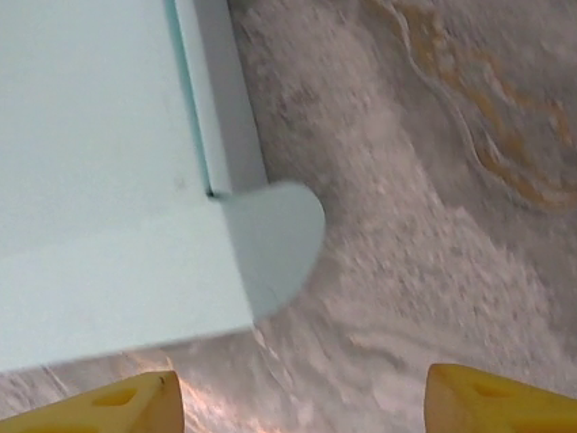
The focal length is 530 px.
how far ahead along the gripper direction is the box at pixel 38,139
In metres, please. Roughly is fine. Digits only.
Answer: 0.10
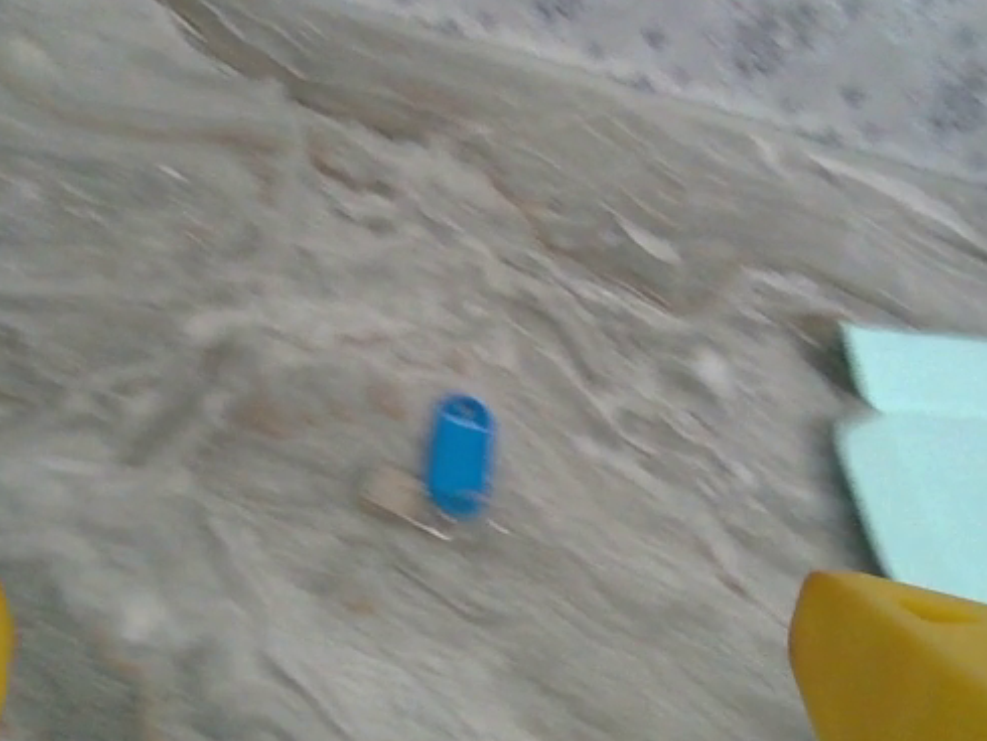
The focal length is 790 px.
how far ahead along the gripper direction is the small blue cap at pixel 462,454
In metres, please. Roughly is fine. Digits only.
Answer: 0.16
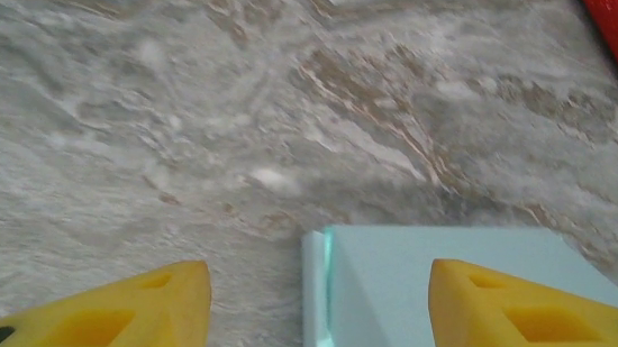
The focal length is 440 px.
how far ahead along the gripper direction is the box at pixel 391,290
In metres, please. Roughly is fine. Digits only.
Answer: 0.07
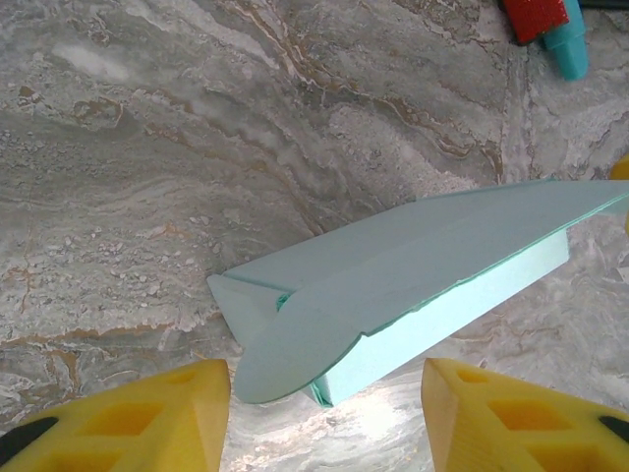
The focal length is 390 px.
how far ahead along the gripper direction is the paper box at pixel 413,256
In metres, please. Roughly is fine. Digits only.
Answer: 0.05
